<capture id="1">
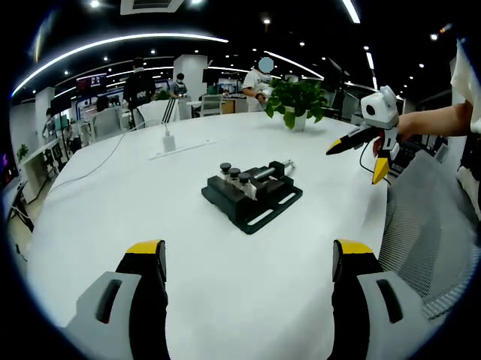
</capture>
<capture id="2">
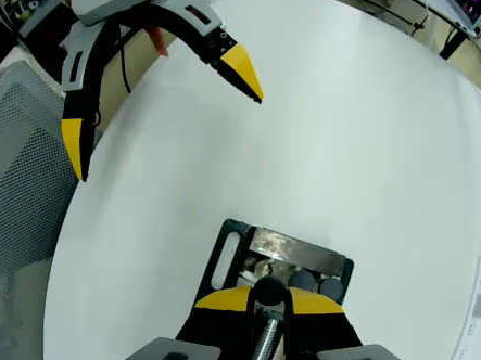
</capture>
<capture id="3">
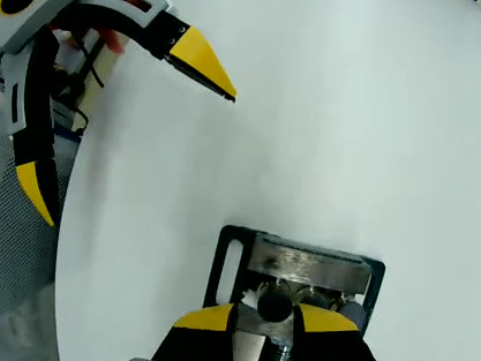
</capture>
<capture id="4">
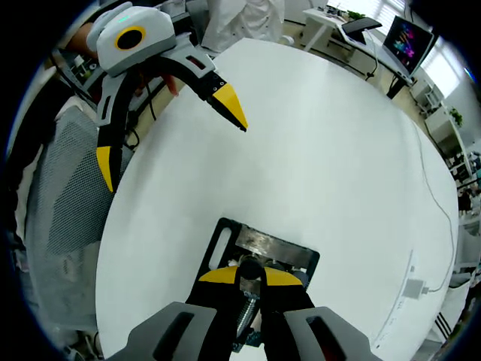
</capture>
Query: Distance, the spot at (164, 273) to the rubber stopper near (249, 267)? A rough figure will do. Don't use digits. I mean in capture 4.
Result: thirteen centimetres
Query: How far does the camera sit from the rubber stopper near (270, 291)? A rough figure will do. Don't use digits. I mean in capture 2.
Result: eleven centimetres
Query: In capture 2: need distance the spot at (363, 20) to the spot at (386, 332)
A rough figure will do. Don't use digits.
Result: fifty-four centimetres
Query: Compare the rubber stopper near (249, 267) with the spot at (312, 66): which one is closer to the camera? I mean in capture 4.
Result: the rubber stopper near (249, 267)
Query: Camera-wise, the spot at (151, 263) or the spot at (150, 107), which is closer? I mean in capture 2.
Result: the spot at (151, 263)
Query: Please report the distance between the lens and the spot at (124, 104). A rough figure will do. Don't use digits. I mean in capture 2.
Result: twenty-six centimetres
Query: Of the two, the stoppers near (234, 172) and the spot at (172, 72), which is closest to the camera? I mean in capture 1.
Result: the stoppers near (234, 172)
